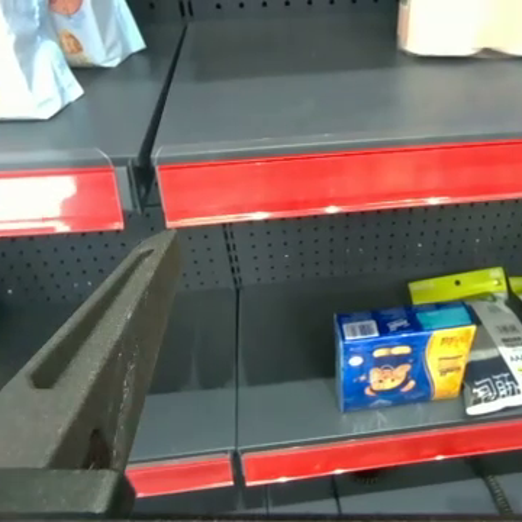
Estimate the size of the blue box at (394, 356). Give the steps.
Physical span ≈ 16.3 cm
Edges: (338, 363), (469, 349)
Span in the image = √((469 − 338)² + (363 − 349)²) = 132 px
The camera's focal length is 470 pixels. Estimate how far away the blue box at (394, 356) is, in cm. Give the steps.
Depth = focal length × physical span / span in the image = 470 × 16.3 / 132 = 58.0 cm
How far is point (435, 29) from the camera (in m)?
0.41
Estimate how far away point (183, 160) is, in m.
0.29
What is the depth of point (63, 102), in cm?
34.6
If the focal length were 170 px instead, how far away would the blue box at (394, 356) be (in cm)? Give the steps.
Depth = focal length × physical span / span in the image = 170 × 16.3 / 132 = 21.0 cm
